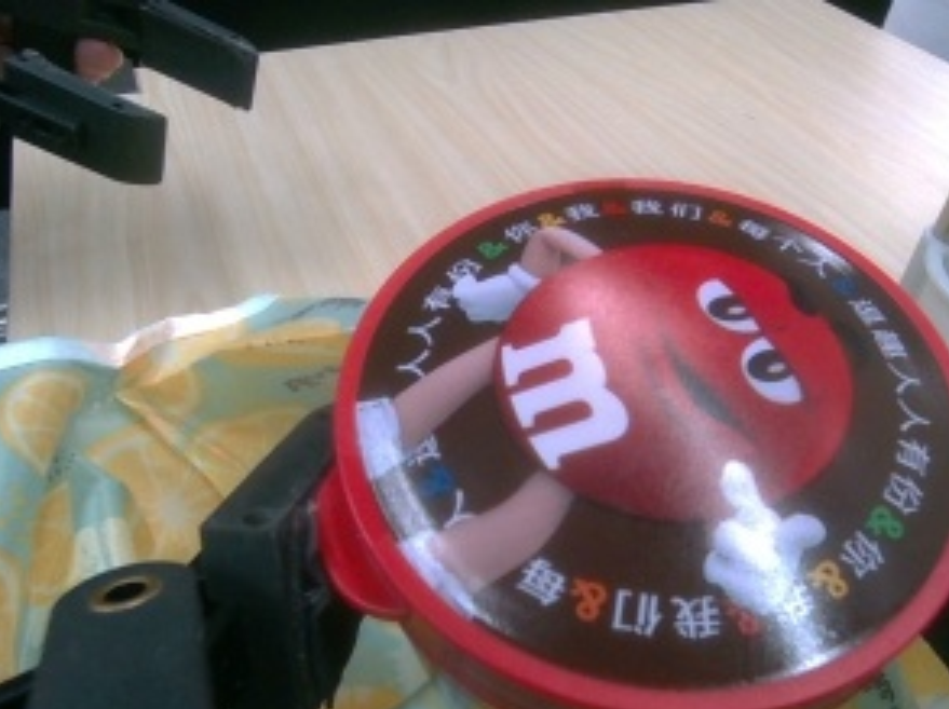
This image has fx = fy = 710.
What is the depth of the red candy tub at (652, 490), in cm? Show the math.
Physical size ≈ 6.1 cm
Edge pixels: (399, 272), (899, 652)
Size in the image = √((899 − 399)² + (652 − 272)²) = 628 px
Depth = focal length × physical size ÷ size in the image = 710 × 6.1 ÷ 628 = 6.9 cm
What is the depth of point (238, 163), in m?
0.359
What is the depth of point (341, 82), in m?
0.431
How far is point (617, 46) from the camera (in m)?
0.498
